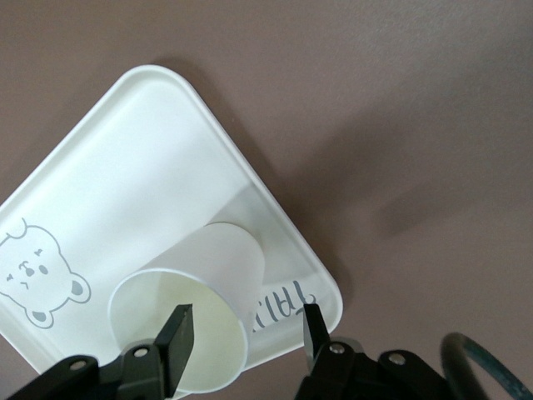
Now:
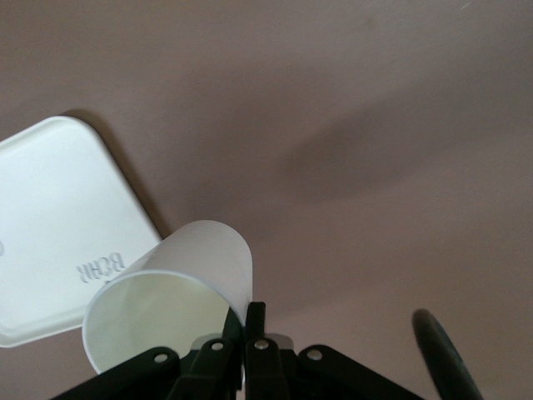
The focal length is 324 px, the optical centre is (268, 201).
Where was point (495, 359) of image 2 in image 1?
out of view
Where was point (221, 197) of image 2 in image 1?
[392, 143]
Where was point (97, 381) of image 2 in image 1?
on the gripper
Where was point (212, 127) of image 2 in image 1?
[367, 22]
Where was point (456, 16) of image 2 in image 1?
out of view
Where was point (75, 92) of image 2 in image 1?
[155, 34]
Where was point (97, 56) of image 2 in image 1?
out of view
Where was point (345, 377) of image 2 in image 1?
on the gripper
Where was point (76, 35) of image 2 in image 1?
out of view
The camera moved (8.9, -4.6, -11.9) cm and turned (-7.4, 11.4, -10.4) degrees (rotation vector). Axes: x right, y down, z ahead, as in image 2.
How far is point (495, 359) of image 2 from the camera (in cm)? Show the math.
Same point in image 1: out of view, so can't triangulate
Estimated depth: about 36.4 cm
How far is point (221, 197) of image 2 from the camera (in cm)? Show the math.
Same point in image 1: (392, 143)
Lens distortion: small
Corrected for the turn = (392, 143) rotated by (7.4, -11.4, 10.4) degrees = (337, 121)
Parallax in x = 337 - 221 = 116 px
Pixels from centre = 337 - 268 = 69 px
Depth = (focal length * move right - pixels from centre * move ahead) / parallax = (324 * 8.9 - 69 * (-11.9)) / 116 = (2883.6 - (-821.1)) / 116 = 3704.7 / 116 = 31.9 cm
